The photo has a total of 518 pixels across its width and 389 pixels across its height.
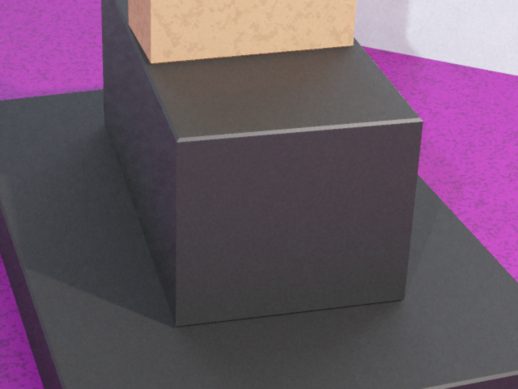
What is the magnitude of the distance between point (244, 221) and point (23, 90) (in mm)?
238

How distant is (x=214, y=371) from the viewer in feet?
1.193

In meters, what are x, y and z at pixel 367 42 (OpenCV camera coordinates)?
(0.052, -0.073, 0.634)

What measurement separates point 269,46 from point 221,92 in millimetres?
32

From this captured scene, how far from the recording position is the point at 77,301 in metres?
0.391

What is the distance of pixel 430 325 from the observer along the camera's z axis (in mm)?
387

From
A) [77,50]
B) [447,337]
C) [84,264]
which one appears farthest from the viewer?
[77,50]

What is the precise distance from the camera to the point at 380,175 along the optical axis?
37.3 centimetres

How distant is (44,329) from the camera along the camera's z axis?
37.9 centimetres

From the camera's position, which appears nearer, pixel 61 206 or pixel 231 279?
pixel 231 279

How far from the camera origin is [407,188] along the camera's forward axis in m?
0.378

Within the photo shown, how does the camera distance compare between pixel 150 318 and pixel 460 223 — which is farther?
pixel 460 223

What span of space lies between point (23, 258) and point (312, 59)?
109 mm

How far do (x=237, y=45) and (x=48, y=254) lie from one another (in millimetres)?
89

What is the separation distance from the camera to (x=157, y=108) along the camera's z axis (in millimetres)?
376

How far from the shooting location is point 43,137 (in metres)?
0.484

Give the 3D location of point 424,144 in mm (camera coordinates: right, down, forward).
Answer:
(69, -21, 546)
